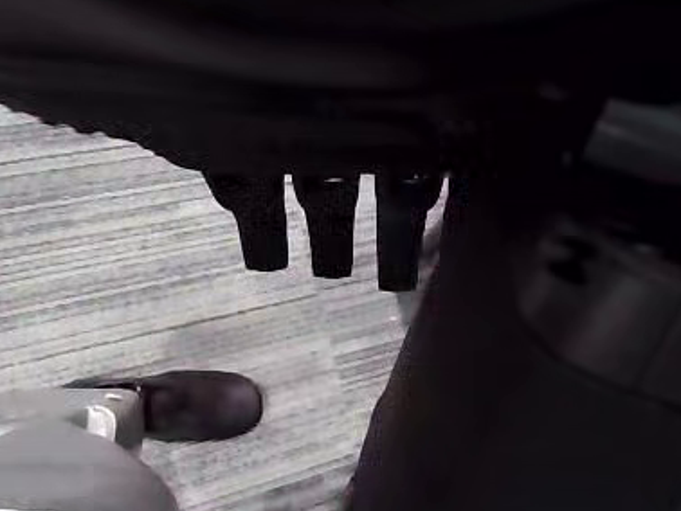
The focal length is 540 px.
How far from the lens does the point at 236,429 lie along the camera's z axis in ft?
1.76

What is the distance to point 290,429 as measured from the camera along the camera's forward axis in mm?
597

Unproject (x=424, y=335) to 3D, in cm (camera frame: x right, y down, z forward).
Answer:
(1.2, 1.2, 7.7)

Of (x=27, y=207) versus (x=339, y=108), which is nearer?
(x=339, y=108)

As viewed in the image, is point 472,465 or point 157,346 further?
point 157,346

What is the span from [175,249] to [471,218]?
58.3cm

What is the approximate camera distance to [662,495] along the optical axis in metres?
0.06

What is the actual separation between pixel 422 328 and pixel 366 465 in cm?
3.5

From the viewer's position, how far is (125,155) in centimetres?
62.7

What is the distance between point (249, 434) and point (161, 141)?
1.825 feet

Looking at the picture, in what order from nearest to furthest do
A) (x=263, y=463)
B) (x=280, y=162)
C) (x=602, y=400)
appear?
(x=602, y=400) → (x=280, y=162) → (x=263, y=463)

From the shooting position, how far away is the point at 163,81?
6.7 cm

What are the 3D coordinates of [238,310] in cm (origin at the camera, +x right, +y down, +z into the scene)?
(-11.1, 6.3, 61.4)

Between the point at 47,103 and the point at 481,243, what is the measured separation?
0.189 ft

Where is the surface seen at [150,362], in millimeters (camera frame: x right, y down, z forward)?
(-199, 115, 590)

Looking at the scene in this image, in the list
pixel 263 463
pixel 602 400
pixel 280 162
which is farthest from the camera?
pixel 263 463

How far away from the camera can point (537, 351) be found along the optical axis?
61 mm

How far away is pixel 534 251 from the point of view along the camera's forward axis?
5.9cm

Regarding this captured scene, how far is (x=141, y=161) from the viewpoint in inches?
24.71

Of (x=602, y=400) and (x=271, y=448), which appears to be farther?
(x=271, y=448)

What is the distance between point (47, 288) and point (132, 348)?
4.11 inches

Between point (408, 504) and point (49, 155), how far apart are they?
2.081ft

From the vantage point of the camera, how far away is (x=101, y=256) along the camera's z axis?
1.979 feet
